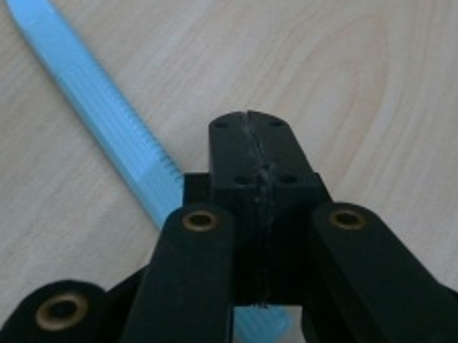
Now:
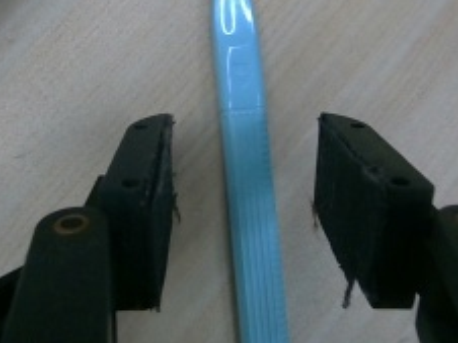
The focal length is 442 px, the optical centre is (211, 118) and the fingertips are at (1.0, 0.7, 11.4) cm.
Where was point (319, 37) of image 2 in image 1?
[104, 22]
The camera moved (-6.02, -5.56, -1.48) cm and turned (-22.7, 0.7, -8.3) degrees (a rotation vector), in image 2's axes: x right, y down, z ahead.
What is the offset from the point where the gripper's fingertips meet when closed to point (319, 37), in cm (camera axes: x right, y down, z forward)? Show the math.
Same point in image 1: (104, 22)
Lens distortion: small
Corrected for the turn = (104, 22) rotated by (22.7, -0.7, 8.3) degrees = (109, -211)
Disparity in y = -211 - 37 = -248 px
Pixels from centre = -211 - 118 = -329 px
Depth = (focal length * move down - pixels from centre * move ahead) / disparity = (442 * (-5.56) - (-329) * (-1.48)) / (-248) = (-2457.52 - 486.92) / (-248) = -2944.44 / (-248) = 11.9 cm
Right of the camera = (x - centre x) * depth / focal length = (319 - 211) * 11.9 / 442 = 2.9 cm
Down from the camera = (y - centre y) * depth / focal length = (37 - 118) * 11.9 / 442 = -2.2 cm
From the fingertips = (right, down, depth) - fingertips = (2.9, -2.2, 11.9) - (1.0, 0.7, 11.4) = (1.9, -2.9, 0.5) cm
If I closed now, would that point be between the fingertips? no
